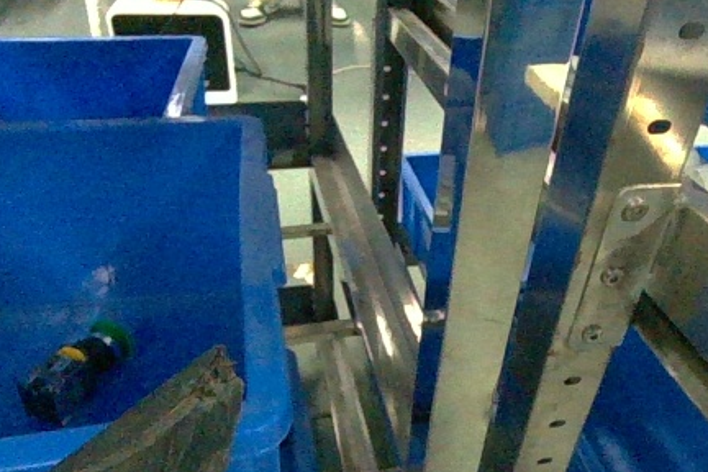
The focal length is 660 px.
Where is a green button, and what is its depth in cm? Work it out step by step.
Position in the image: (74, 374)
Opposite edges: (56, 351), (94, 389)
Size in pixels = √((94 − 56)² + (389 − 351)²) = 54 px
True size ≈ 4.0 cm
Depth = focal length × true size / size in pixels = 660 × 4.0 / 54 = 48.9 cm
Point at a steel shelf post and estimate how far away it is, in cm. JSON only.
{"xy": [569, 226], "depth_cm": 37.0}
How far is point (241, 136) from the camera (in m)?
0.530
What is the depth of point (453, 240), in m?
0.295
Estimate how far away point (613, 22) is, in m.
0.305
